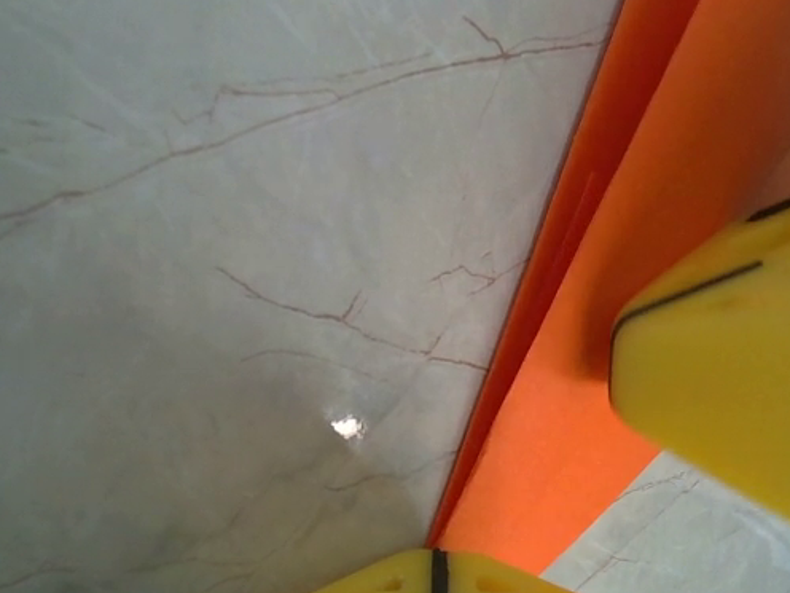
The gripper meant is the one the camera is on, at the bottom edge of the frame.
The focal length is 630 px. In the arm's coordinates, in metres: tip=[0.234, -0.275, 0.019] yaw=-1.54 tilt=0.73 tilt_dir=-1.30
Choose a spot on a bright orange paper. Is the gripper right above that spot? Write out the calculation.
Bright orange paper: at (743, 121)
Where the gripper would land: (425, 576)
Gap right in the picture ≈ 0.074 m
Gap up in the picture ≈ 0.067 m
Picture right, in the arm's axes = (cos(yaw), sin(yaw)) = (cos(-1.54), sin(-1.54)) = (0.031, -1.000)
Picture up, in the arm's axes = (-sin(yaw), cos(yaw)) = (1.000, 0.031)
Move = gap right × picture right + gap up × picture up = 0.074 × (0.031, -1.000) + 0.067 × (1.000, 0.031) = (0.069, -0.072) m
New position = tip + move = (0.234, -0.275) + (0.069, -0.072) = (0.303, -0.347) m
Length of the move = √(0.069² + (-0.072)²) = 0.100 m
Lined up (within 0.02 m)? 0.100 ≥ 0.02, so no
